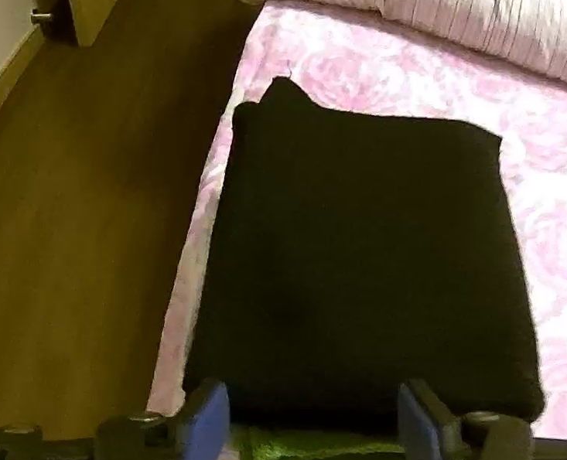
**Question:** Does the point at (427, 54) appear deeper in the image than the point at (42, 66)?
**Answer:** no

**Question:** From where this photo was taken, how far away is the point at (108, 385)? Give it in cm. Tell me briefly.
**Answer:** Looks like 102.2 cm.

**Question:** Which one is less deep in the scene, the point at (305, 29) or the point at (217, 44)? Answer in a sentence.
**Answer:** It looks like the point at (305, 29) is nearer.

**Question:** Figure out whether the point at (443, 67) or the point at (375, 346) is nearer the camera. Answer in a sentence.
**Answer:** That would be the point at (375, 346).

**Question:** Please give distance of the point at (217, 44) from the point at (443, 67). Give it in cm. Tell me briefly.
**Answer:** Around 107.5 cm.

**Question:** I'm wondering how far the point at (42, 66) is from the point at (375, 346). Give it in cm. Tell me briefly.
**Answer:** approx 163.0 cm

